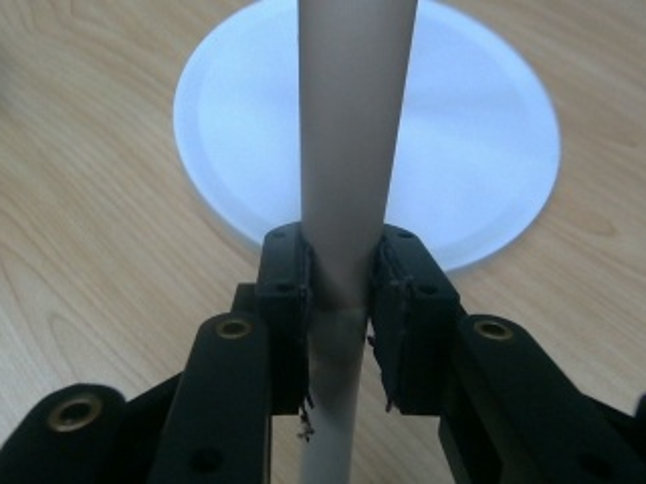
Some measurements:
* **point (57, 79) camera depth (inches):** 9.8
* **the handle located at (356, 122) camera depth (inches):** 2.9
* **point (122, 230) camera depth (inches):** 8.2
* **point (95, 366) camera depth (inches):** 7.0
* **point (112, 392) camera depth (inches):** 2.3
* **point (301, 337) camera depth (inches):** 3.0
